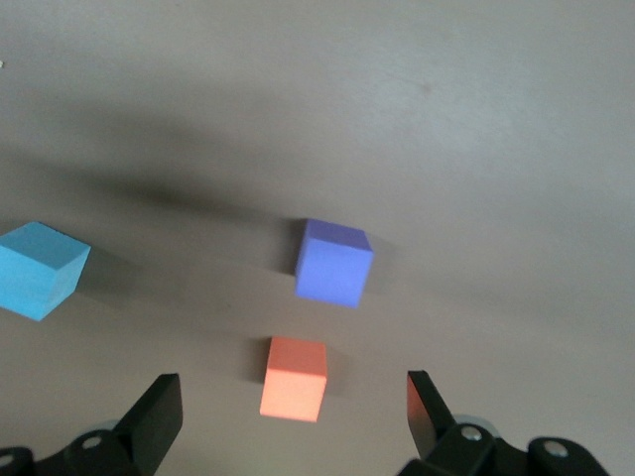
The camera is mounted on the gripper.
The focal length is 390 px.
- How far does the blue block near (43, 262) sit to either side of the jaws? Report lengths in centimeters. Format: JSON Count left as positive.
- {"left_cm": 24.4}
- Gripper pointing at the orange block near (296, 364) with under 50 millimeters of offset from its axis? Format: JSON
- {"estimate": false}
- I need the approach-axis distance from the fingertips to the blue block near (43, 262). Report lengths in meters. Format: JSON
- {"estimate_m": 0.193}
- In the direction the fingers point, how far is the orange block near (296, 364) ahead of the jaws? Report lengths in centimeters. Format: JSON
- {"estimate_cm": 23.8}
